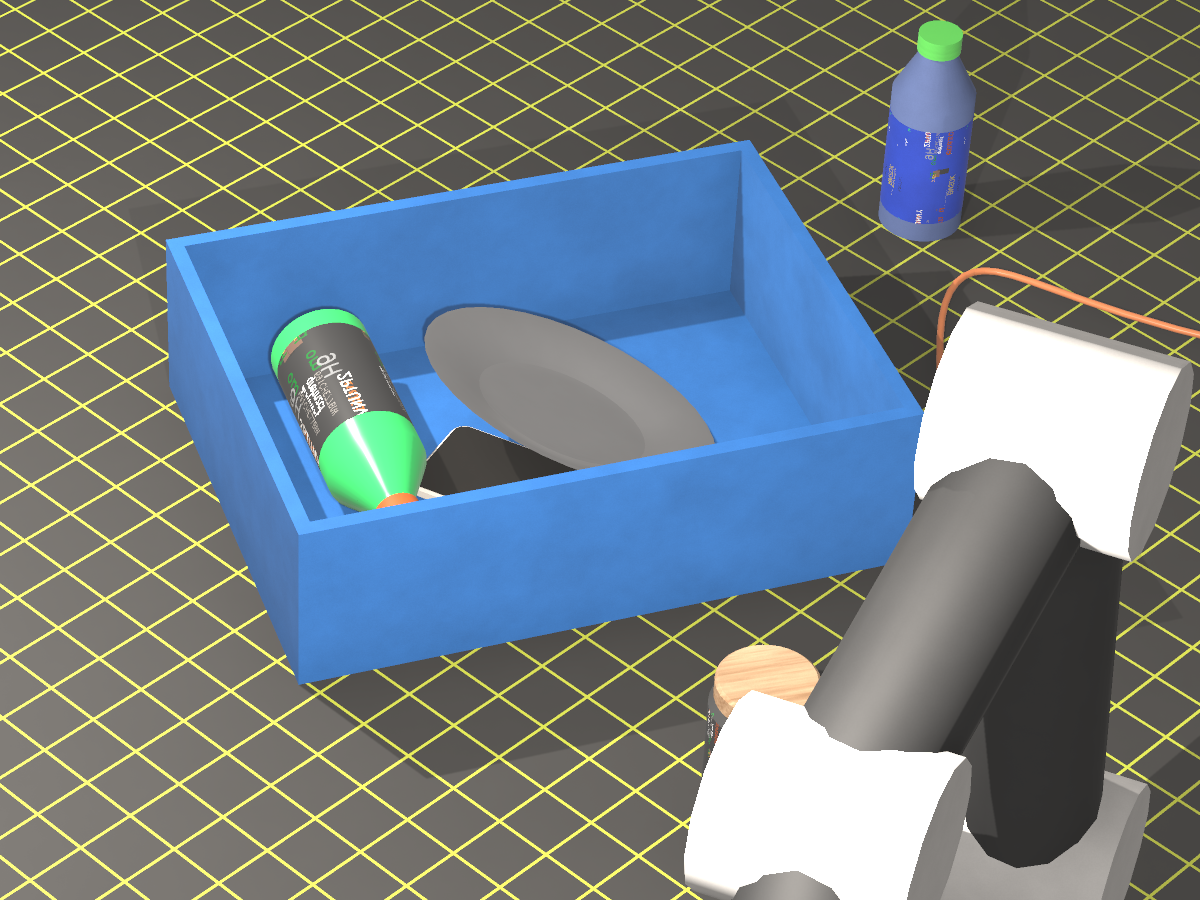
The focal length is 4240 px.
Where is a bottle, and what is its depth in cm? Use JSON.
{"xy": [349, 411], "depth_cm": 266.5}
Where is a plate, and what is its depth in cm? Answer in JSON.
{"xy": [559, 388], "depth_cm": 275.8}
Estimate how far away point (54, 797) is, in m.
2.483
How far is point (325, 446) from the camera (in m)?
2.663
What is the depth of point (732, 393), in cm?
279.8
